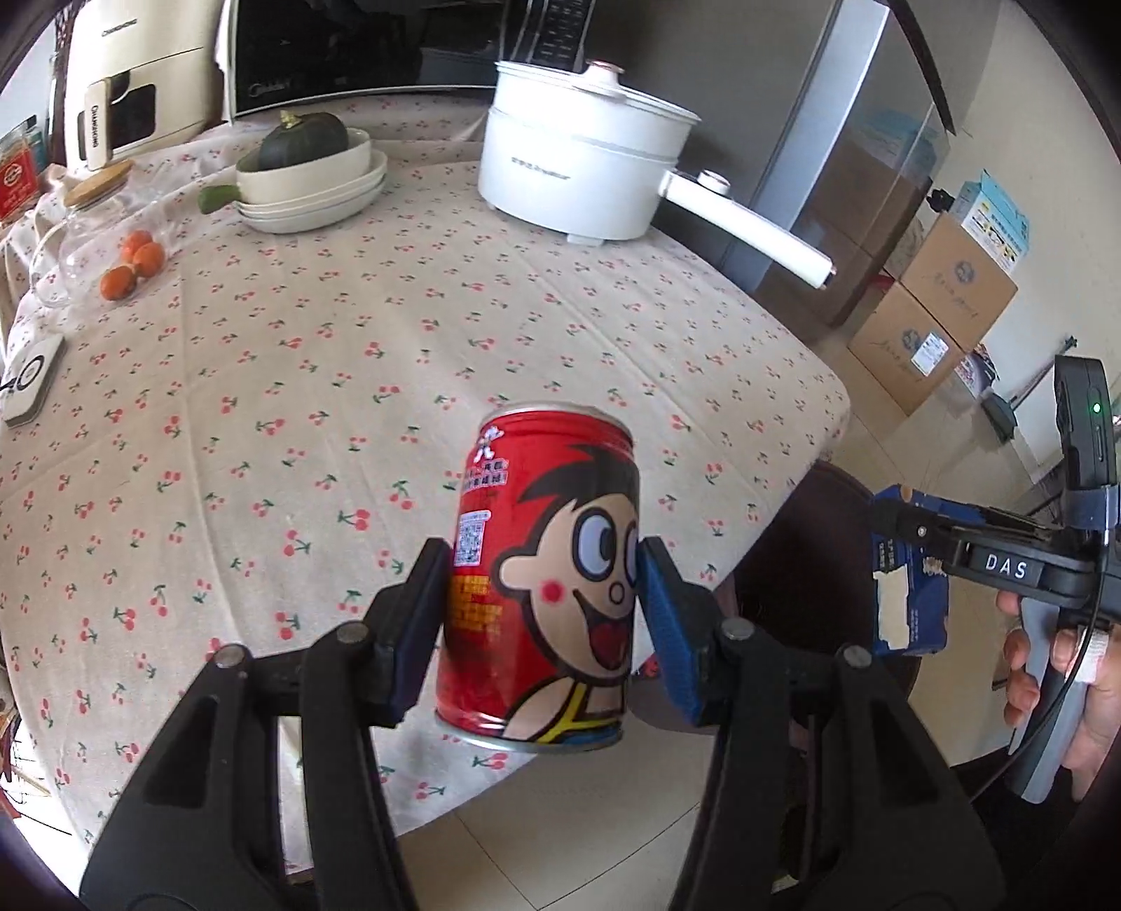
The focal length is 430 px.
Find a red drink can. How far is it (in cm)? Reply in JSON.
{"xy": [551, 560], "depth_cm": 9.3}
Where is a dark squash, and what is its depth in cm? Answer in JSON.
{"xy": [304, 141], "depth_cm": 29.6}
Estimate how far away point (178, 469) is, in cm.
18.9
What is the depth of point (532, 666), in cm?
8.3
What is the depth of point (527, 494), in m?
0.100
